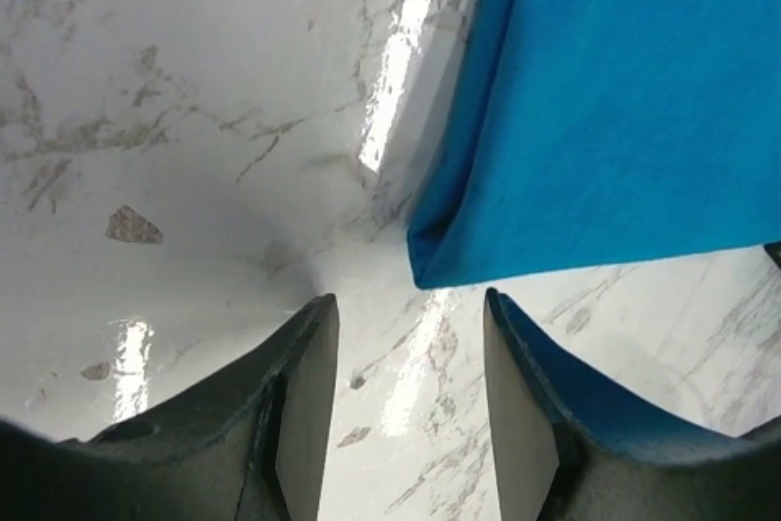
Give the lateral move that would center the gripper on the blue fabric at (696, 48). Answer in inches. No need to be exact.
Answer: Around 3 inches to the right.
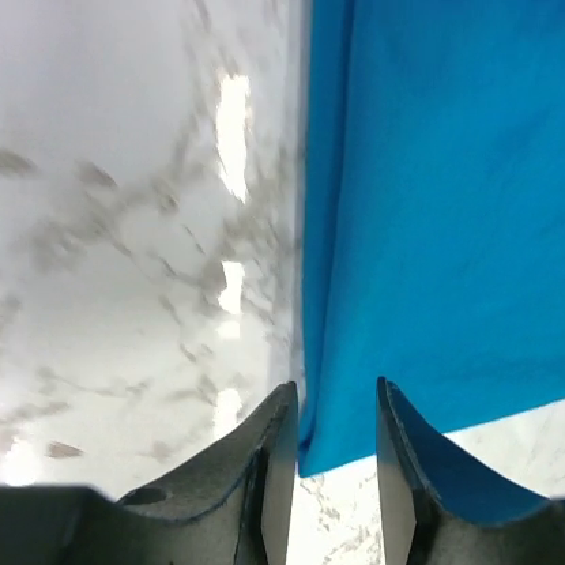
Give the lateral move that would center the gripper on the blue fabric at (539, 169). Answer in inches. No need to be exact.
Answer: Around 3 inches to the right.
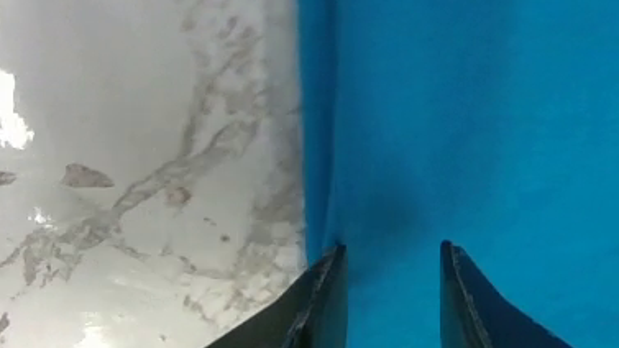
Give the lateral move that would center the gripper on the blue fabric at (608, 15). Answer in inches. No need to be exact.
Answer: Around 2 inches to the right.
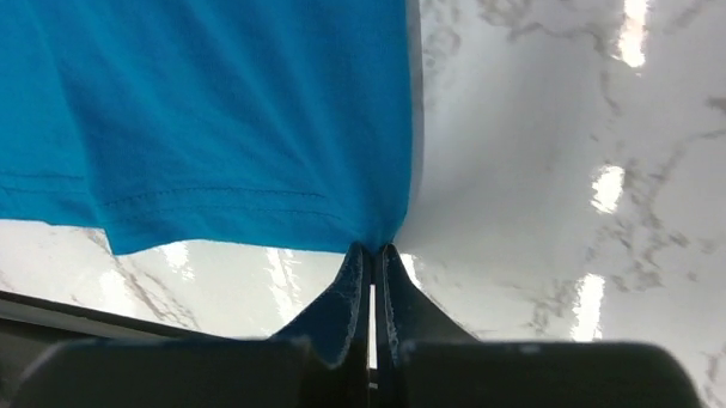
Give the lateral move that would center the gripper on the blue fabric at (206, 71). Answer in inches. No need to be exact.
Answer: Around 2 inches to the left.
